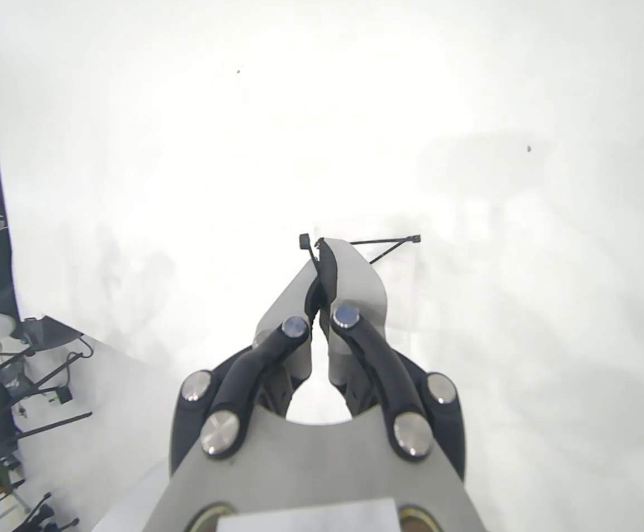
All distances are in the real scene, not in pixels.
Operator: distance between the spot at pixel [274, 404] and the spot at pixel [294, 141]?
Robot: It comes to 0.204 m.
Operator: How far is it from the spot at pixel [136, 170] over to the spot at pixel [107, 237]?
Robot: Roughly 0.115 m.
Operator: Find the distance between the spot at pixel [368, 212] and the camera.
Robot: About 0.199 m.
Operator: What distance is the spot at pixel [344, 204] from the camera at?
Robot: It's roughly 0.207 m from the lens.
